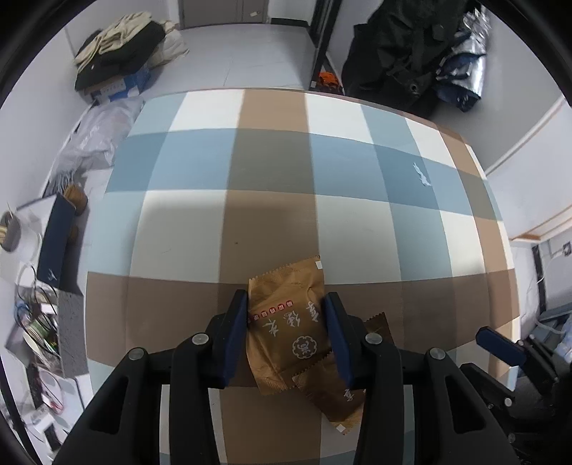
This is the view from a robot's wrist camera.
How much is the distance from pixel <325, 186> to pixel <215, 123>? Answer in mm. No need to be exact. 110
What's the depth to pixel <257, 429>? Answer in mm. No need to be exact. 100
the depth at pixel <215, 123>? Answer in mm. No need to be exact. 165
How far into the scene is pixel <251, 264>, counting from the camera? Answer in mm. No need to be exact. 133
